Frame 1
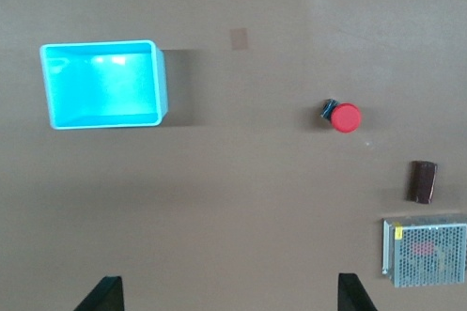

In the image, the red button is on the right.
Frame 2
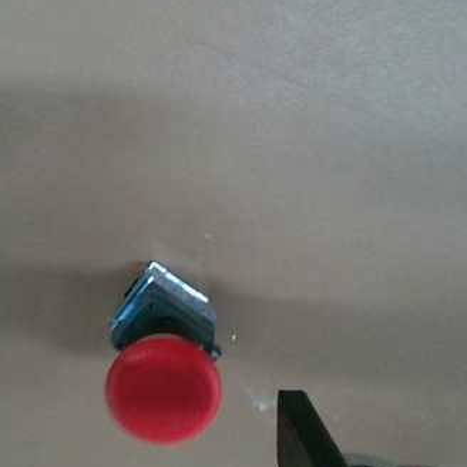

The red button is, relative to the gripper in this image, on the right.
